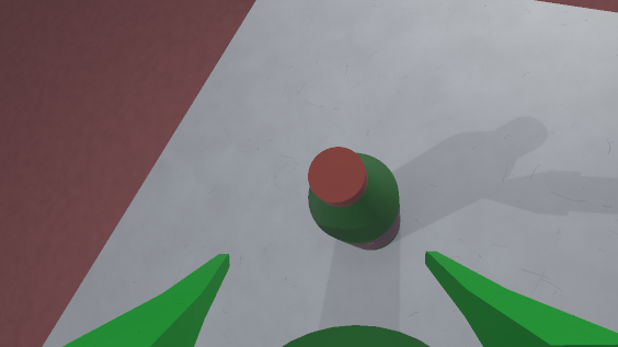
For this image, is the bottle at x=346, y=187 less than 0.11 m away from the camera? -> no
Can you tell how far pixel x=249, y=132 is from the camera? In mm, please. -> 384 mm
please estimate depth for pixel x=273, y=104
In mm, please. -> 385 mm
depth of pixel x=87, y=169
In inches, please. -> 60.8 in
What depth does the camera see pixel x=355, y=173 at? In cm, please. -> 15.0 cm
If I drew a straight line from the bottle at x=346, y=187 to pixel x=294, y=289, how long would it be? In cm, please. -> 20.1 cm
